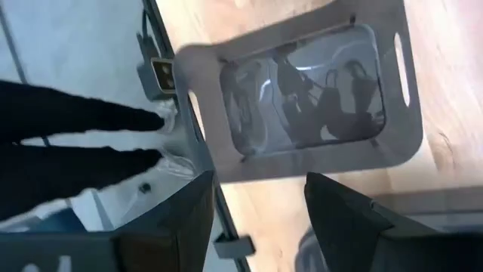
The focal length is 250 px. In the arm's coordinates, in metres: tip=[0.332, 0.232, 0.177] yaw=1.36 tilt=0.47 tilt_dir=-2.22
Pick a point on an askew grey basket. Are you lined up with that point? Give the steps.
Askew grey basket: at (334, 123)
Where the gripper would land: (319, 128)
Offset right in the image ≈ 0.016 m
Offset up in the image ≈ 0.006 m
Image right, in the arm's axes = (cos(yaw), sin(yaw)) = (cos(1.36), sin(1.36)) = (0.209, 0.978)
Image up, in the arm's axes = (-sin(yaw), cos(yaw)) = (-0.978, 0.209)
Move = offset right × image right + offset up × image up = 0.016 × (0.209, 0.978) + 0.006 × (-0.978, 0.209) = (-0.003, 0.017) m
Goal = tip + move = (0.332, 0.232) + (-0.003, 0.017) = (0.329, 0.249) m
Length of the move = √((-0.003)² + 0.017²) = 0.017 m
Lined up (within 0.02 m)? 0.017 < 0.02, so yes
